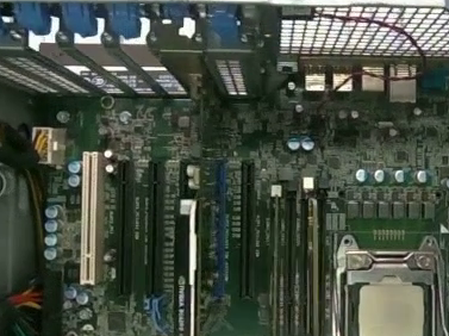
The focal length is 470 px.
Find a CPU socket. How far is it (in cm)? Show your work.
Pixel: (387, 313)
Endpoints: (334, 304), (443, 306)
Size in the image = √((443 − 334)² + (306 − 304)²) = 109 px
Real size ≈ 7.4 cm
Distance = focal length × real size ÷ size in the image = 470 × 7.4 ÷ 109 = 31.9 cm
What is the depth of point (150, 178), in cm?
31.2
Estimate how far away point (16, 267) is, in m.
0.289
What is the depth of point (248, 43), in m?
0.213
